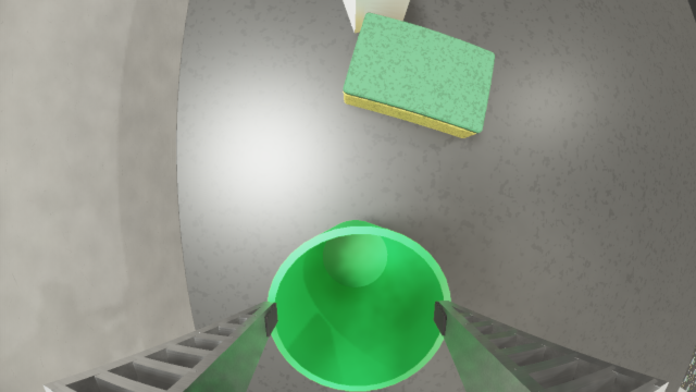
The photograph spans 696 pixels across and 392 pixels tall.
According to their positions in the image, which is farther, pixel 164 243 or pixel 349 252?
pixel 164 243

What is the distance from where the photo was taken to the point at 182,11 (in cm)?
72.9

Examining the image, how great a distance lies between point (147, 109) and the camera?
2.057ft

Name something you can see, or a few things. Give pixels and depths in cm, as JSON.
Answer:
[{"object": "sponge", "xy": [420, 76], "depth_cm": 19.2}, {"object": "cup", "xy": [358, 307], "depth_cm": 19.7}]

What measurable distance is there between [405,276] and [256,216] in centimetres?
12.1

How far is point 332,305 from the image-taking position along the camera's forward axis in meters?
0.191

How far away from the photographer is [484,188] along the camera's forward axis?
0.750ft

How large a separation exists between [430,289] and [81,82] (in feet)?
2.113

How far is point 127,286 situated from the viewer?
53.1cm

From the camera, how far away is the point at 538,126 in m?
0.226

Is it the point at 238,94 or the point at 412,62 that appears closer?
the point at 412,62

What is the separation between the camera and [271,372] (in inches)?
9.34

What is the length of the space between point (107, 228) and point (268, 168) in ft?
1.648

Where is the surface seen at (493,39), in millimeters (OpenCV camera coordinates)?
(125, -135, 222)

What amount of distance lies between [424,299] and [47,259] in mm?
553

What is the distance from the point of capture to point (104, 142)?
18.92 inches

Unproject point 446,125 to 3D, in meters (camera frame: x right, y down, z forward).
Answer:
(0.069, -0.049, 0.204)

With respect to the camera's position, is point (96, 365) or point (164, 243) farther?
point (164, 243)
